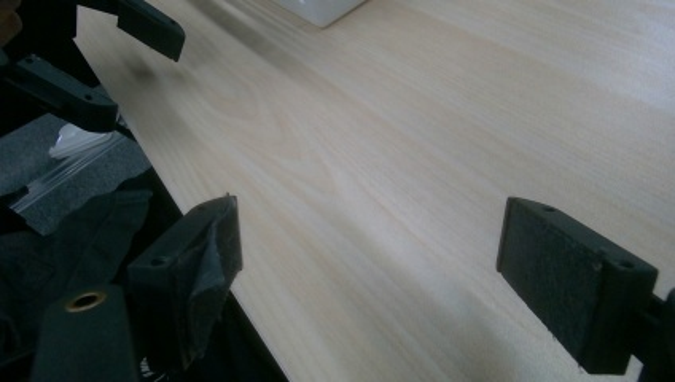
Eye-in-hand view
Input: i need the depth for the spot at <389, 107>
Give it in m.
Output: 0.185 m
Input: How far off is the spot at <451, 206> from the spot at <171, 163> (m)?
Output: 0.154 m
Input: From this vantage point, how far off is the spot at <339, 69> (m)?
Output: 0.210 m
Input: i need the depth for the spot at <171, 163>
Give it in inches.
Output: 7.8 in
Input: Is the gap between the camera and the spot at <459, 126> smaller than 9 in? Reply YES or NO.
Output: YES
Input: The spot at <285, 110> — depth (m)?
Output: 0.201 m
